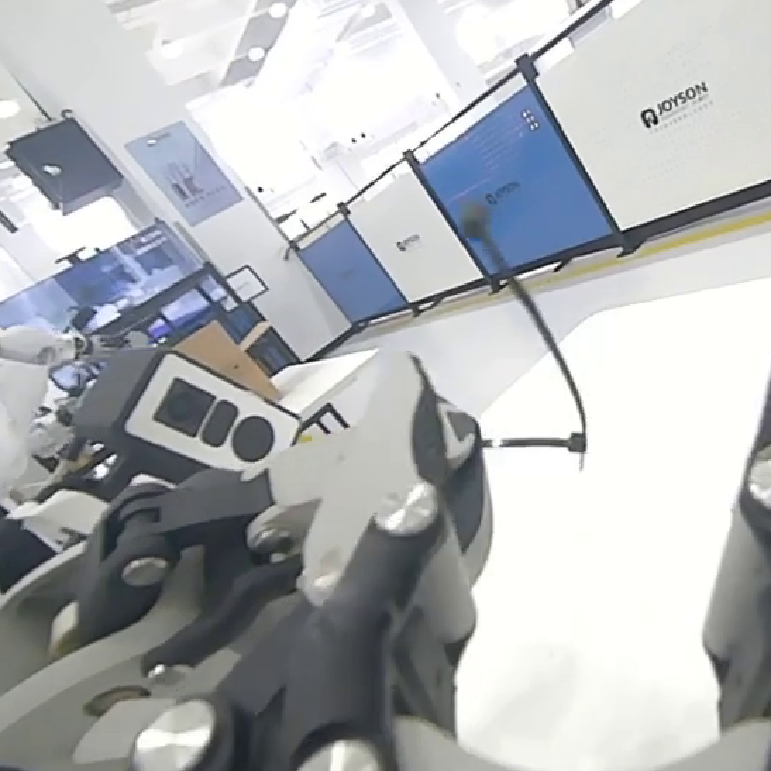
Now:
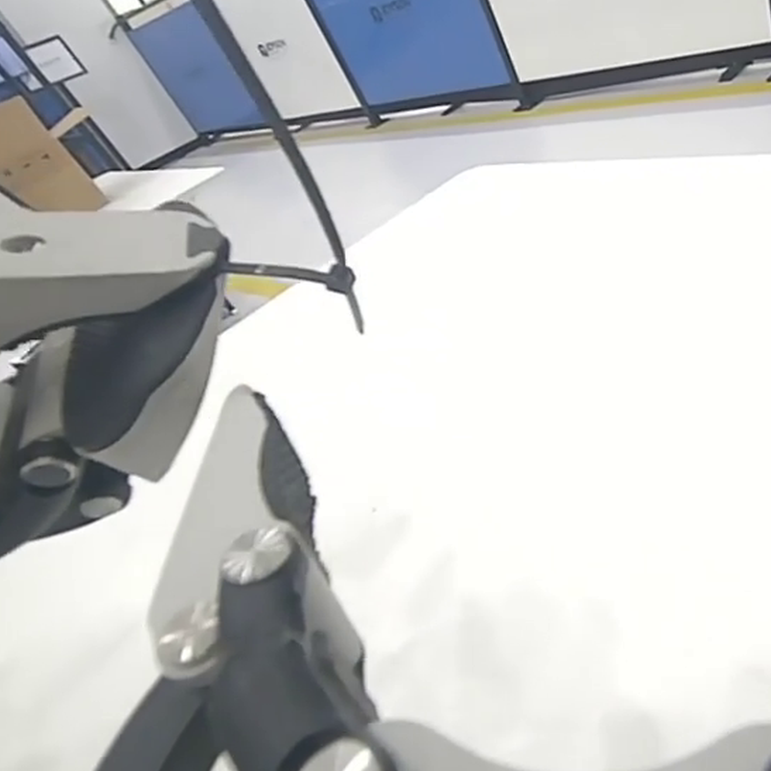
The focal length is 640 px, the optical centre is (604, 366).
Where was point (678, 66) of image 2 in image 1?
[769, 189]
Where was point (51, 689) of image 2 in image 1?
out of view
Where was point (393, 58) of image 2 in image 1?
[508, 231]
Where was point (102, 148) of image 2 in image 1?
[280, 349]
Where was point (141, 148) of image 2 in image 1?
[309, 343]
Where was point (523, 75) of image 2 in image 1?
[623, 224]
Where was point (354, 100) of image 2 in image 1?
[477, 273]
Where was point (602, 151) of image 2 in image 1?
[709, 279]
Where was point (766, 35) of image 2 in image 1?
out of view
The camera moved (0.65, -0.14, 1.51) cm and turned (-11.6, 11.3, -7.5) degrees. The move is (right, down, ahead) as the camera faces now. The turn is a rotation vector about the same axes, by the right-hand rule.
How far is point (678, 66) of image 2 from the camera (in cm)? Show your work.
In image 1: (769, 189)
Lens distortion: small
With the camera's turn undone = (769, 189) rotated by (11.6, -11.3, 7.5) degrees = (678, 65)
Parallax in y = 65 - 66 = -1 px, too small to triangulate
Depth by eye: about 262.2 cm
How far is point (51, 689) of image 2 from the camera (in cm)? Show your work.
In image 1: out of view, so can't triangulate
Depth by eye: about 28.9 cm
